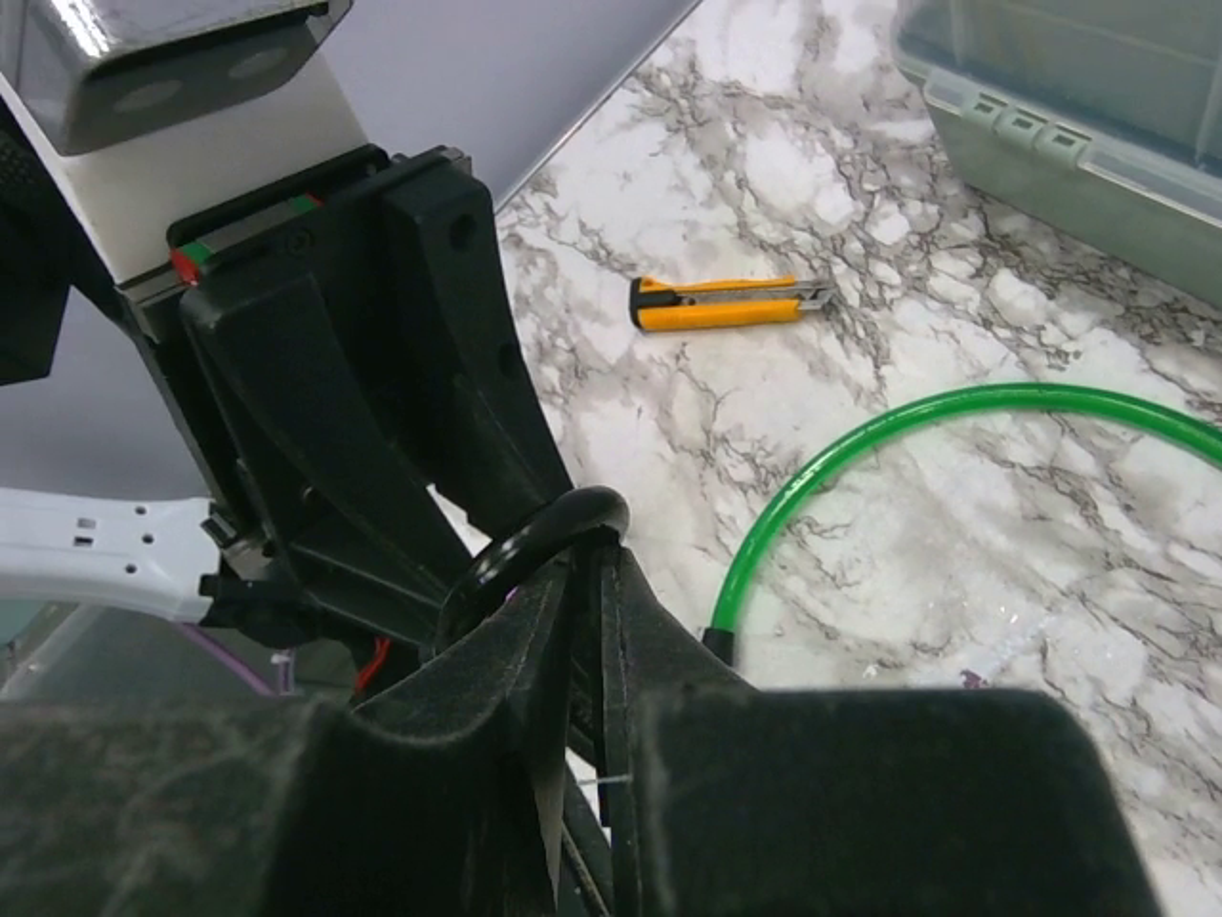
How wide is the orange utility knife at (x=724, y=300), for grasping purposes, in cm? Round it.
About 3 cm, judging by the image.
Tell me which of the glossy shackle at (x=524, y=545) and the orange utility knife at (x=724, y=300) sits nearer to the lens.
The glossy shackle, it seems.
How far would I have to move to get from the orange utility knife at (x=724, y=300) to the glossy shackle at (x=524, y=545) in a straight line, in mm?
approx 385 mm
